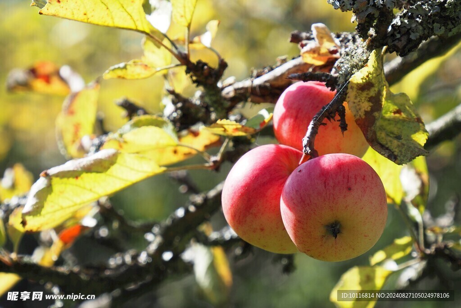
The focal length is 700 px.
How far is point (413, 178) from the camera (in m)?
0.551
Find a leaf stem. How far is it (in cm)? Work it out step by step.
Position in the image: (167, 48)
Edges: (146, 32), (185, 63)
Apparent size = sqrt((185 - 146)^2 + (63 - 32)^2) = 50 px
Real size: about 3.2 cm
Distance from the camera = focal length * real size / apparent size = 700 * 3.2 / 50 = 44.8 cm
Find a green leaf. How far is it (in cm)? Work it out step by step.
Position in the image: (82, 185)
Edges: (22, 213), (146, 157)
Apparent size = sqrt((146 - 22)^2 + (213 - 157)^2) = 136 px
Real size: about 8.3 cm
Distance from the camera = focal length * real size / apparent size = 700 * 8.3 / 136 = 42.7 cm
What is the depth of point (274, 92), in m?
0.471
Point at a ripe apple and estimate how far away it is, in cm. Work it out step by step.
Position in the image: (333, 207)
Edges: (332, 260), (336, 154)
Apparent size = sqrt((336 - 332)^2 + (260 - 154)^2) = 106 px
Real size: about 5.5 cm
Distance from the camera = focal length * real size / apparent size = 700 * 5.5 / 106 = 36.3 cm
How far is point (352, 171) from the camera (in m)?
0.362
